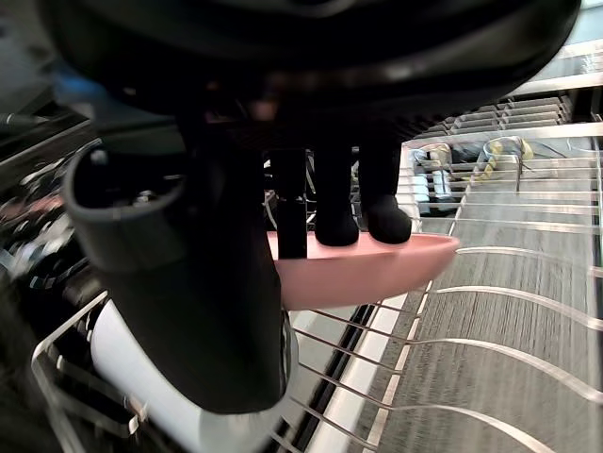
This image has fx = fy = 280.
Find the real distance, not the image one, between point [215, 357] and point [407, 256].
(a) 8cm (b) 13cm (c) 4cm (d) 2cm
-> (a)
Between point [465, 110] and point [400, 259], what's the distance?
(a) 2cm (b) 3cm (c) 4cm (d) 6cm
-> (d)
Say the depth of point [215, 357].
(a) 6cm (b) 23cm (c) 10cm (d) 15cm
-> (a)
Can you tell how far point [238, 360] is from the camera?
(a) 7cm (b) 14cm (c) 30cm
-> (a)
I'd like the distance from the camera to point [465, 110].
(a) 9cm (b) 6cm (c) 3cm (d) 2cm
-> (b)
